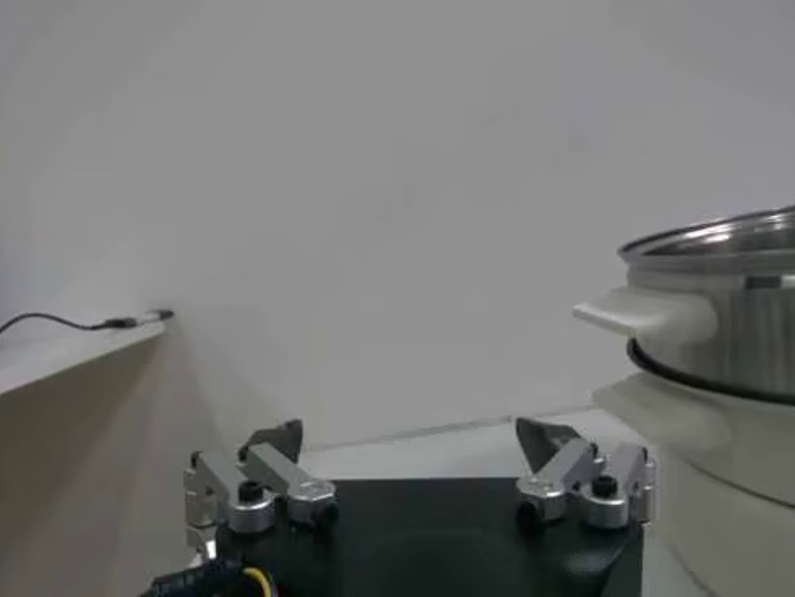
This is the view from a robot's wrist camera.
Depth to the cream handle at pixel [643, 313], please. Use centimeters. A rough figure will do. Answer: Roughly 28 cm from the viewpoint.
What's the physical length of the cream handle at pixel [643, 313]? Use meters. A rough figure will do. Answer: It measures roughly 0.08 m.
